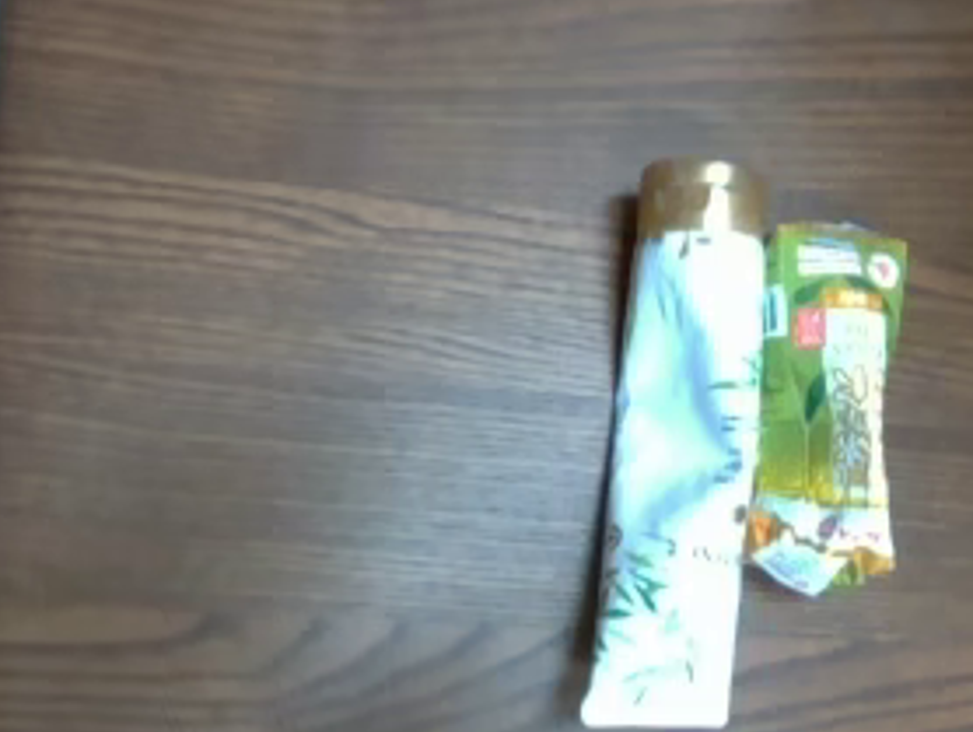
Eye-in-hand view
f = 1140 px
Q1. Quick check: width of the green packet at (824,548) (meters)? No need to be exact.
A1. approximately 0.04 m

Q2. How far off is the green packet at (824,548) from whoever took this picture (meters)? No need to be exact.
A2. approximately 0.42 m

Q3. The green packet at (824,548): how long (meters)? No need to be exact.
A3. approximately 0.14 m

